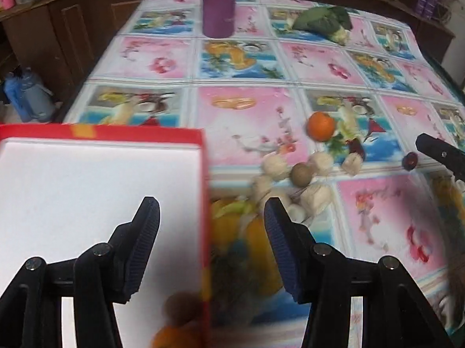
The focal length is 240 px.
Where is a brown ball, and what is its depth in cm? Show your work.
Position in the image: (302, 173)
Endpoints: (295, 187), (307, 164)
Size in the image = √((307 − 295)² + (187 − 164)²) = 26 px
Physical size ≈ 2.4 cm
Distance from the camera = focal length × physical size ÷ size in the image = 240 × 2.4 ÷ 26 = 22.2 cm
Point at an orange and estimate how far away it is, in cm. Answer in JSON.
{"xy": [177, 347], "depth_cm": 10.7}
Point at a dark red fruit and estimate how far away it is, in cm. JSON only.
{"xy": [409, 161], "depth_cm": 22.5}
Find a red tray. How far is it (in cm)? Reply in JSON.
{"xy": [204, 187], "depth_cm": 19.3}
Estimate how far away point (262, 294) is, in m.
0.159
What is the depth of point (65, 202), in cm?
19.4
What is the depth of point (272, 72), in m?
0.351
